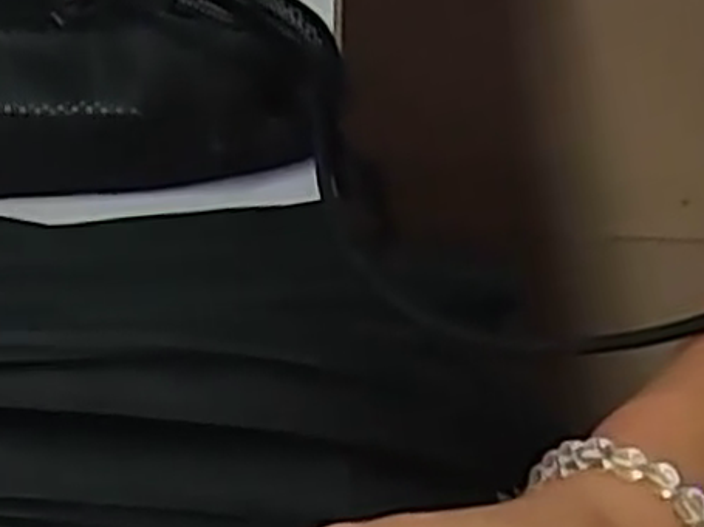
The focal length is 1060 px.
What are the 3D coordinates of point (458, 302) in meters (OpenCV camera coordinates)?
(0.039, 0.015, 0.444)

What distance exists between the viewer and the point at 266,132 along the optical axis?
45.6 centimetres

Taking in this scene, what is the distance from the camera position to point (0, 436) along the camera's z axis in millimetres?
363

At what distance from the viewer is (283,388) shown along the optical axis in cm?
39.3

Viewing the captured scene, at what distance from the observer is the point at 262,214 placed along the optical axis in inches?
17.98

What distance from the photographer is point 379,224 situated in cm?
46.4

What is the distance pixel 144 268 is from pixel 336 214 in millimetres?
86

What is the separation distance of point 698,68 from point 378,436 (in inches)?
76.30

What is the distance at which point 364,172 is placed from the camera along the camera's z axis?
1.562 ft

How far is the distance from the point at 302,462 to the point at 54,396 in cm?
9.1

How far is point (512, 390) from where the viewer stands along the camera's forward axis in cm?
41.4

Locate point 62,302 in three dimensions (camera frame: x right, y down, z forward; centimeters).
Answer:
(-11.4, 1.6, 40.6)

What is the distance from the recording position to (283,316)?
0.421m

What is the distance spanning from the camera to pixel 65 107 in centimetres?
41.7

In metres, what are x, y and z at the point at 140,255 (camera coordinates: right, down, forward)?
(-0.088, -0.003, 0.432)

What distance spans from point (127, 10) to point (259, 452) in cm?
18.1
